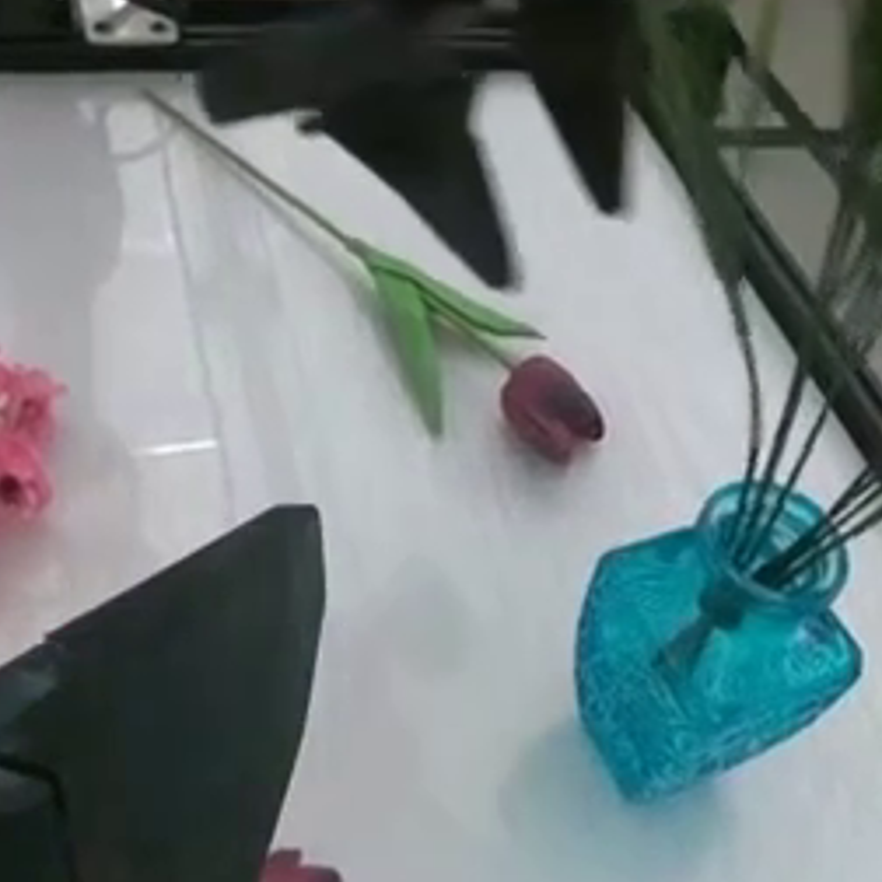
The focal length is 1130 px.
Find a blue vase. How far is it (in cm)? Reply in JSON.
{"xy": [715, 659], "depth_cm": 34.5}
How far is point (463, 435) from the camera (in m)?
0.502
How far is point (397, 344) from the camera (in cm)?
53.3
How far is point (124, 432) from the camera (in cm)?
46.4
